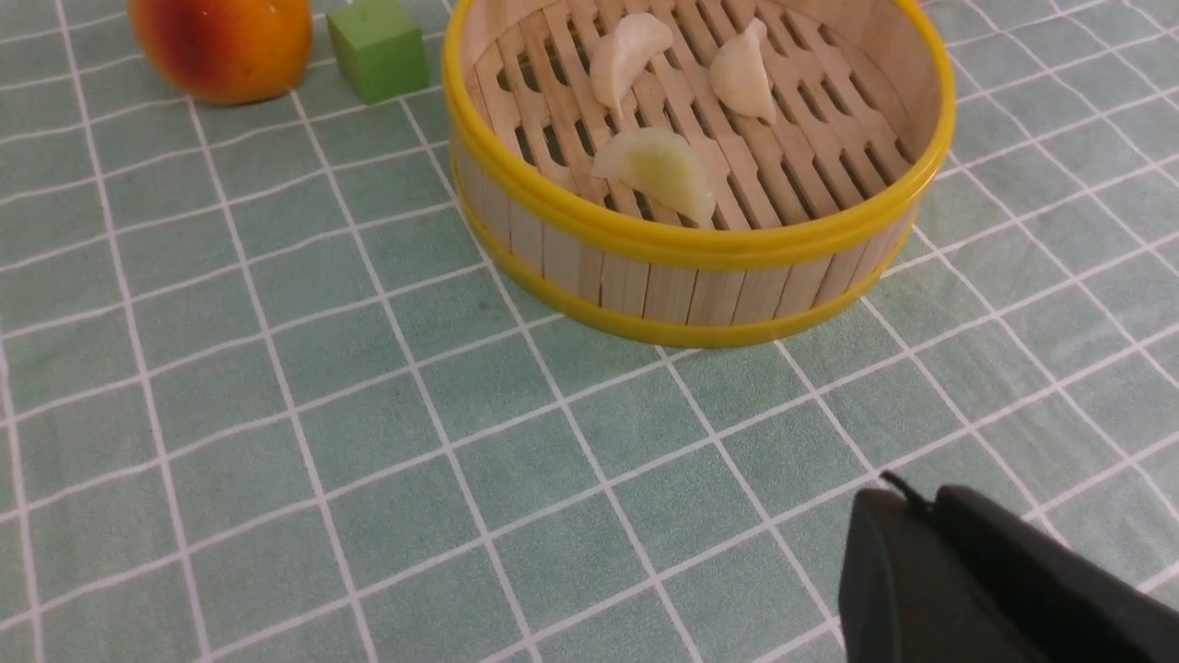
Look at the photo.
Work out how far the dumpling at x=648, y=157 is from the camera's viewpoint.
34.7 centimetres, roughly.
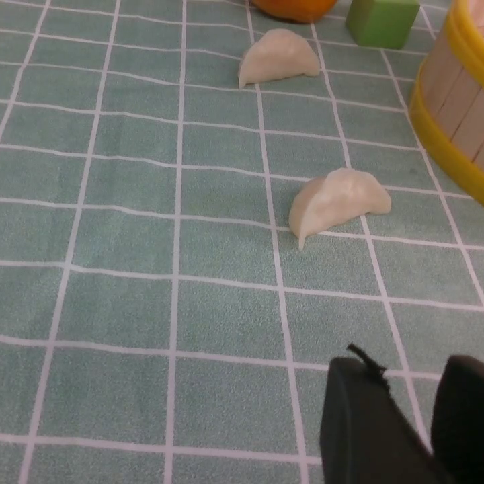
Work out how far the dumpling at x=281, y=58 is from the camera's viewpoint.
39.5 centimetres, roughly.
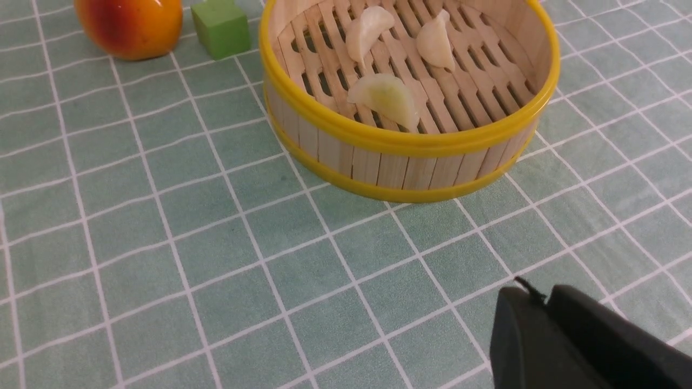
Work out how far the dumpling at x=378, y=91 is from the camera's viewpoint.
34.8 centimetres, roughly.
